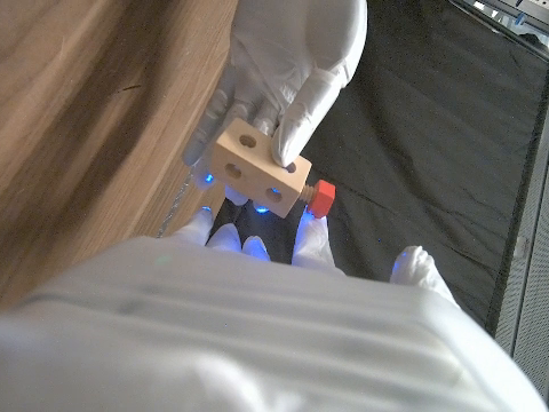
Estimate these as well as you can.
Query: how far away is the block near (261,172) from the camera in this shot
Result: It's about 177 millimetres away.
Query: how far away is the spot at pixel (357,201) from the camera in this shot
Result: It's about 714 millimetres away.
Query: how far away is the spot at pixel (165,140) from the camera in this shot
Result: It's about 324 millimetres away.
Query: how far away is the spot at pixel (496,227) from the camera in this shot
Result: It's about 728 millimetres away.
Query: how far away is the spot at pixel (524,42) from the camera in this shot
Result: It's about 866 millimetres away.
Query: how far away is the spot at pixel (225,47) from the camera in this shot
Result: It's about 376 millimetres away.
